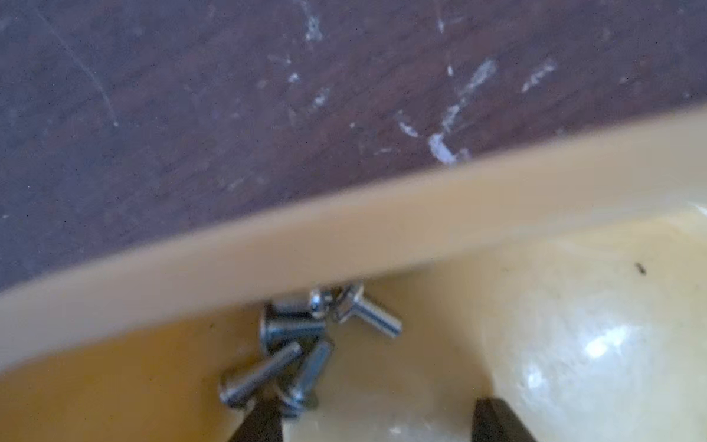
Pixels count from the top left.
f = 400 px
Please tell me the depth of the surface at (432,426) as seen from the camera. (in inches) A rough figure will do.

4 in

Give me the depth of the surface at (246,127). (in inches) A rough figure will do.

4 in

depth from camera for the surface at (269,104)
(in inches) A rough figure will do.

4 in

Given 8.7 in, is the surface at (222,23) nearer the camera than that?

yes

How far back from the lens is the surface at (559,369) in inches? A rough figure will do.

4 in

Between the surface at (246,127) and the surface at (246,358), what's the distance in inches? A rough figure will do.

2 in

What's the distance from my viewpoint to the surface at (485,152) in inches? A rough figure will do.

3 in

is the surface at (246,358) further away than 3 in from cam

yes

